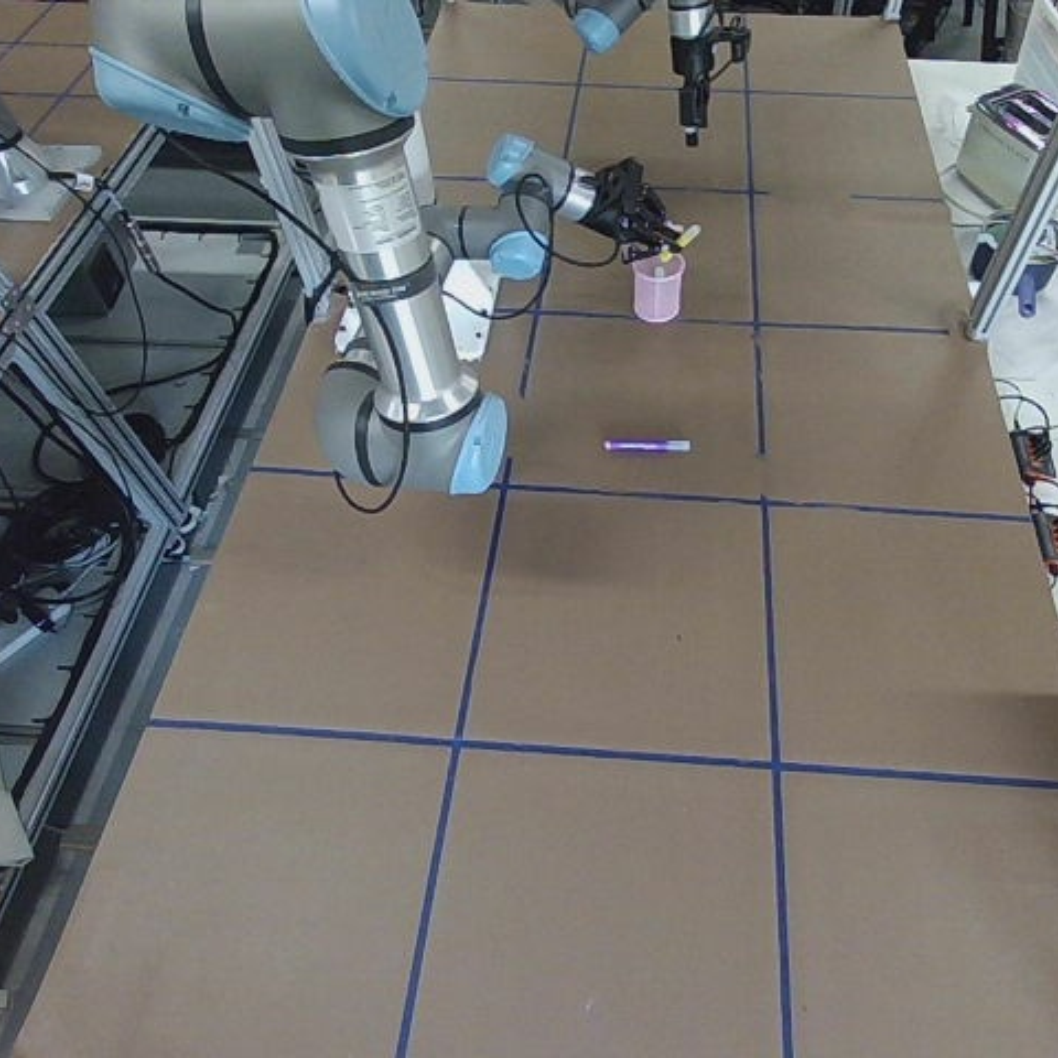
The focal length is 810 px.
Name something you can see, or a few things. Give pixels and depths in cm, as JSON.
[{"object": "purple highlighter pen", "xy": [616, 444], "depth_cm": 129.3}, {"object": "aluminium frame rail", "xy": [65, 816], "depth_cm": 179.3}, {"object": "silver white toaster", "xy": [1006, 131], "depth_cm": 174.4}, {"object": "purple handled pan", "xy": [1039, 274], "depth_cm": 161.4}, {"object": "orange terminal block", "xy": [1054, 527], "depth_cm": 129.1}]
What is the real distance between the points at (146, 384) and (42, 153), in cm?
71.6
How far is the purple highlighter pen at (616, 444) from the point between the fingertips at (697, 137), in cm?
63.8
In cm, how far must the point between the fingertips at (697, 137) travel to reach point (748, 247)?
22.4
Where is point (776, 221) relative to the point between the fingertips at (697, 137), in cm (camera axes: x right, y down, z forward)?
17.6, 10.2, 14.6
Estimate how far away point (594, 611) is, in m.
1.130
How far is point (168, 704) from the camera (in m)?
1.053
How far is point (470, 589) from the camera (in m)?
1.152
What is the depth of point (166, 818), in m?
0.974
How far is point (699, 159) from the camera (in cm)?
177.3
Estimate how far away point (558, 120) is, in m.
1.861
